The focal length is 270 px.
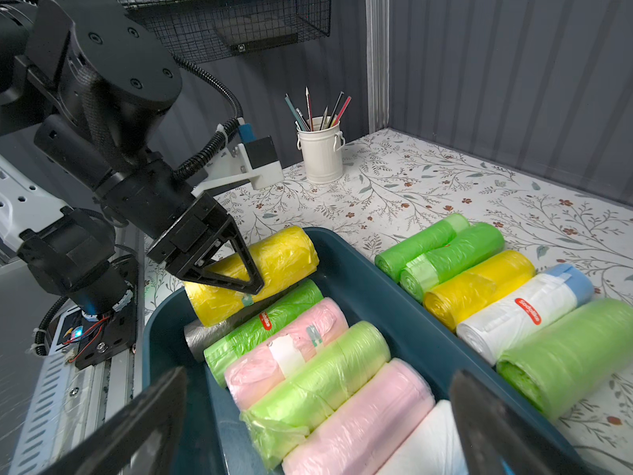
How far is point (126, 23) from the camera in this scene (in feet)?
0.543

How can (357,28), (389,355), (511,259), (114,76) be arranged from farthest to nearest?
(357,28), (511,259), (389,355), (114,76)

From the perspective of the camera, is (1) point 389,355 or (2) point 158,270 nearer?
(1) point 389,355

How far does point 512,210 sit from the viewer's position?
0.441 m

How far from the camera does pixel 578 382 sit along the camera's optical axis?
213 millimetres

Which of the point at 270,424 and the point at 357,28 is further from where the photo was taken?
the point at 357,28

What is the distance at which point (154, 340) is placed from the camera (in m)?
0.285

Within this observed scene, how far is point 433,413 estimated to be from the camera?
220mm

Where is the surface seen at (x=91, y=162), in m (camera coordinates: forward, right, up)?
(0.197, -0.165, 0.051)

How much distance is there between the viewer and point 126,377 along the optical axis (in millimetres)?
335

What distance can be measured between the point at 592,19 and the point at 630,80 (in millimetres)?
102

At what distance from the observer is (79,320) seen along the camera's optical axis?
404mm

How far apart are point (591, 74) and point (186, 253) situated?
627mm

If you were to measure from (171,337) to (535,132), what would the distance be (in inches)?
27.16

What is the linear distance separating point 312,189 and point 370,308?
0.347 meters

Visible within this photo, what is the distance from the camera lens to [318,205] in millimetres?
559

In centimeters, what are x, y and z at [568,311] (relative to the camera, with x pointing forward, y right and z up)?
(27.0, 25.9, -7.0)

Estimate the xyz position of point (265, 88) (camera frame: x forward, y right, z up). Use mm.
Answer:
(695, -133, 364)

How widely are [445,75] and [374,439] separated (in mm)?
711

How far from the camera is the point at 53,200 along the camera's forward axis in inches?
13.45

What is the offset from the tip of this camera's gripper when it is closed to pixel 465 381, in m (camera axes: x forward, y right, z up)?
(-0.008, 0.047, 0.005)

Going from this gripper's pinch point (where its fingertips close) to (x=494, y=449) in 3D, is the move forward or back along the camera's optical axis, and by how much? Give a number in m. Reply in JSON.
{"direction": "back", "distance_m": 0.020}

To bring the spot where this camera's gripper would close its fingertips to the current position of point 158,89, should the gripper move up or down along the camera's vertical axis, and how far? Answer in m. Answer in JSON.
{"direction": "up", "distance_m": 0.137}

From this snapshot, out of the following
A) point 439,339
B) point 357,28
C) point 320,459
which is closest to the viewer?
point 320,459

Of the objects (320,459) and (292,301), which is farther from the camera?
(292,301)

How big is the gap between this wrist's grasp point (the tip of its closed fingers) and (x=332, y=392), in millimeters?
157

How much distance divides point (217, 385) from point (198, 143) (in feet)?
1.895
